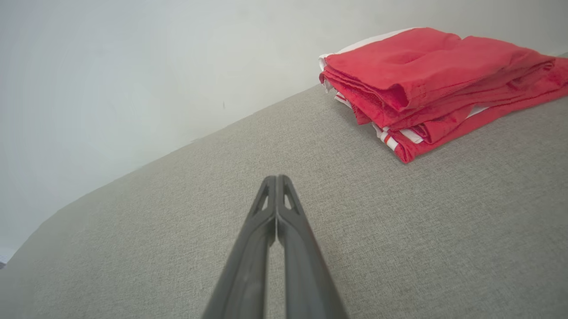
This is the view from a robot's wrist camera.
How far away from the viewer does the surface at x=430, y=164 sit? The distance from the camera to the surface at x=430, y=164 is 18.9 cm.
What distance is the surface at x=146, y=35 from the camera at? In this image, the depth of the surface at x=146, y=35 is roughly 48.6 cm.
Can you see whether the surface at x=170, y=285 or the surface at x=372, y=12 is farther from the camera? Seen from the camera, of the surface at x=170, y=285 and the surface at x=372, y=12 the further one is the surface at x=372, y=12.
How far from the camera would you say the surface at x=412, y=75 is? The z-distance from the camera to the surface at x=412, y=75 is 18.1 cm.
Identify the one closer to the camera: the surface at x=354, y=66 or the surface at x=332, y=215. Between the surface at x=354, y=66 and the surface at x=332, y=215, the one closer to the camera is the surface at x=332, y=215.
